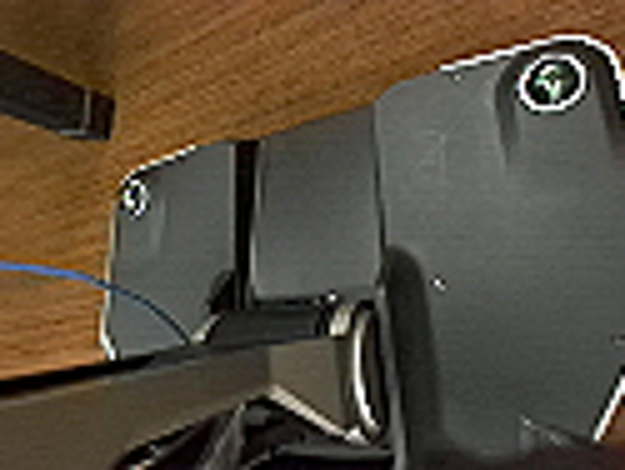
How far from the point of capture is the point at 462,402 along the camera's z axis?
39.5 cm

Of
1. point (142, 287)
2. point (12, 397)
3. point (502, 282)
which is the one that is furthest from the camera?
point (142, 287)

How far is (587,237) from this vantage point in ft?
1.261

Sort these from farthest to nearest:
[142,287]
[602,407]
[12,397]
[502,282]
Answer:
[142,287]
[502,282]
[602,407]
[12,397]

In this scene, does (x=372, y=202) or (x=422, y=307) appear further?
(x=372, y=202)

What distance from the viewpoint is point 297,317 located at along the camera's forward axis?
0.392 metres

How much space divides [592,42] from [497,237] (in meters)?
0.194

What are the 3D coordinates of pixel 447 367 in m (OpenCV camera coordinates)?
(0.121, 0.119, 0.405)

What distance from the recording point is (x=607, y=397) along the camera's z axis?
0.351 m

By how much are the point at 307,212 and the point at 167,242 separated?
202mm

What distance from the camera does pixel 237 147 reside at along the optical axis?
600 millimetres

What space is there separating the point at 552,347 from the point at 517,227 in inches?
4.23

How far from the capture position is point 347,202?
21.12 inches

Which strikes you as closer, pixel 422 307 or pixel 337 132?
pixel 422 307

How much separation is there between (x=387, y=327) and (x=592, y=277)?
0.574ft

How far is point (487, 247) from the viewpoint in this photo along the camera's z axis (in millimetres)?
417

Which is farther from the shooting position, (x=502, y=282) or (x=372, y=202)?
(x=372, y=202)

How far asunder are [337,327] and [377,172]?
0.621 feet

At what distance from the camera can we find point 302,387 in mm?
316

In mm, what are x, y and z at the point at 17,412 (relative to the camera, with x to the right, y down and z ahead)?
(-102, 62, 157)

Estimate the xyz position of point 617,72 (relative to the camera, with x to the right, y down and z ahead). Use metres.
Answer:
(0.265, -0.142, 0.391)

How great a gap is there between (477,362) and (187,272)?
0.367 metres

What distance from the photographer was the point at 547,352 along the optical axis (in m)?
0.380
